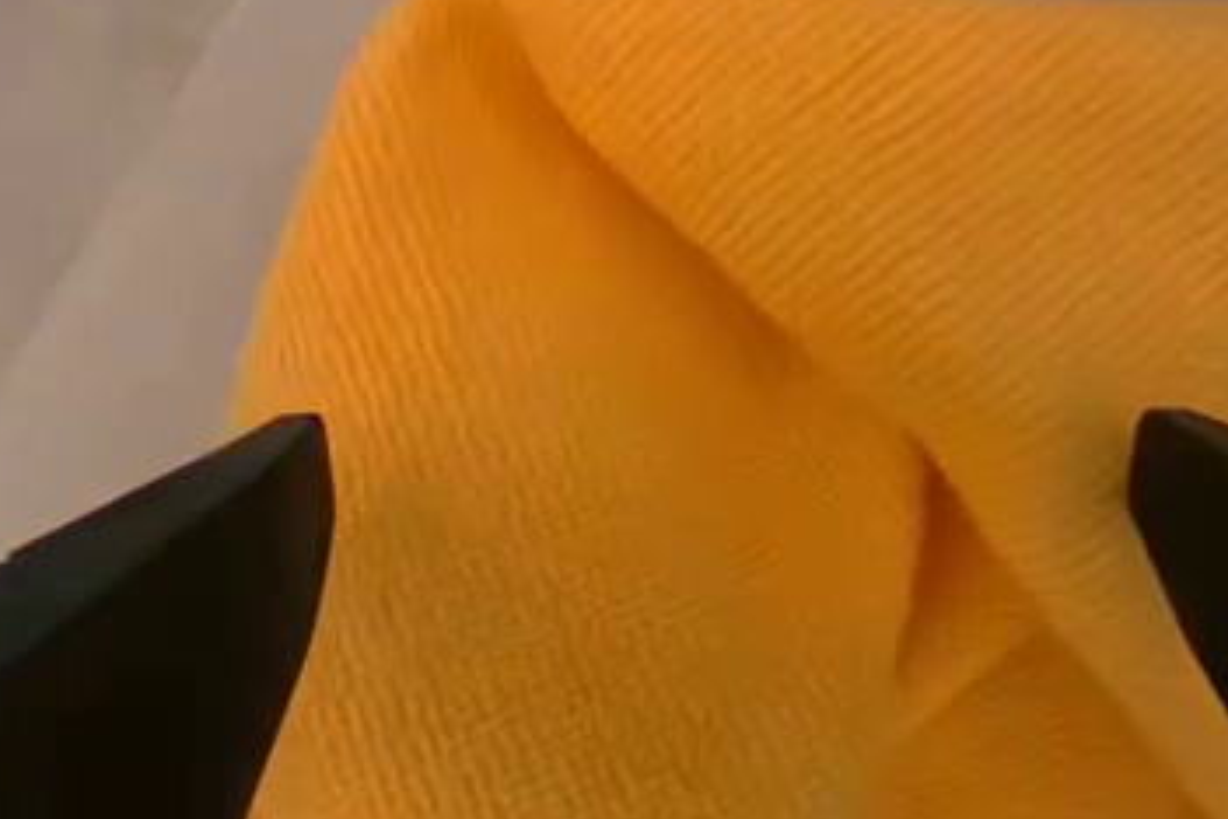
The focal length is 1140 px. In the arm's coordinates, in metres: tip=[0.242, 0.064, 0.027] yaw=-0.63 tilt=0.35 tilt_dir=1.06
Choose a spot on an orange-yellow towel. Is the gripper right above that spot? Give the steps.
Orange-yellow towel: at (774, 243)
Spot straight below the gripper: (723, 457)
Gap right in the picture: about 0.006 m
Gap up in the picture: about 0.023 m
Picture right, in the arm's axes = (cos(yaw), sin(yaw)) = (cos(-0.63), sin(-0.63)) = (0.808, -0.589)
Picture up, in the arm's axes = (-sin(yaw), cos(yaw)) = (0.589, 0.808)
Move = gap right * picture right + gap up * picture up = 0.006 * (0.808, -0.589) + 0.023 * (0.589, 0.808) = (0.018, 0.015) m
Target = tip + move = (0.242, 0.064) + (0.018, 0.015) = (0.260, 0.079) m
Length of the move = sqrt(0.018^2 + 0.015^2) = 0.023 m
Lined up (within 0.02 m)? 0.023 >= 0.02, so no
